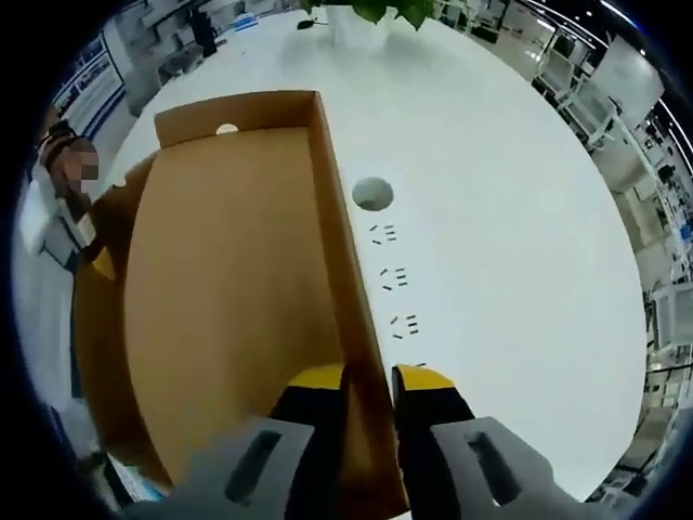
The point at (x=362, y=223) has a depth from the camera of 20.8 centimeters.
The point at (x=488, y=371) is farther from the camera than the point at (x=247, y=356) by 5.1 centimeters.
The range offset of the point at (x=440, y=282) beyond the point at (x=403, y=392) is 11.1 centimeters.
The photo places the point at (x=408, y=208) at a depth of 21.4 centimeters.
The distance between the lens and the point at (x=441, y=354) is 17.5 centimeters.
